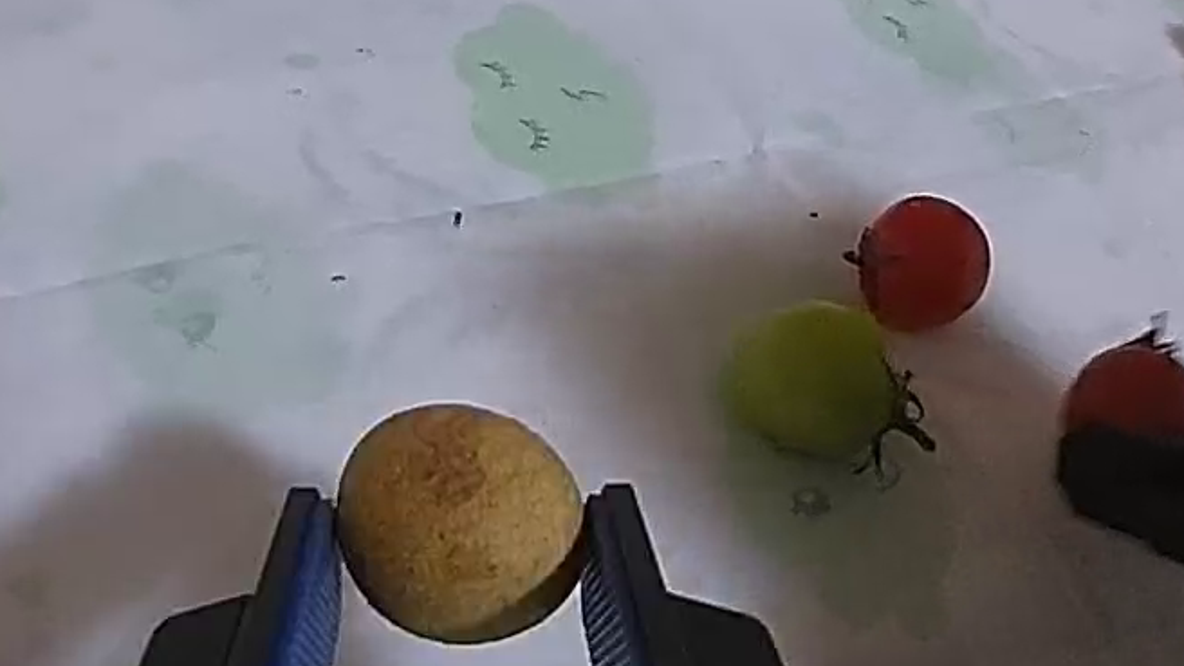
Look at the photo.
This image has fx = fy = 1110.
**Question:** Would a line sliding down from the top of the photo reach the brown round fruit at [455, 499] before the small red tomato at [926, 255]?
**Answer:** no

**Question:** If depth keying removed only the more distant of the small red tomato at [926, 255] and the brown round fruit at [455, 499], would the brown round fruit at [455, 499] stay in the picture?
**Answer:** yes

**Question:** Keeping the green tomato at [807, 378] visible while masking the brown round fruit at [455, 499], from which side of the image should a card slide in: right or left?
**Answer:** left

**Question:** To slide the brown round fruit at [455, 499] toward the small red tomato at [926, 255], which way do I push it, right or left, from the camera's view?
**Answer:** right

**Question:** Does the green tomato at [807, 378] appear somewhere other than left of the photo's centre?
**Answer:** yes

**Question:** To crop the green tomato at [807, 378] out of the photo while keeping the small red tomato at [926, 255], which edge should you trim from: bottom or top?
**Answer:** bottom

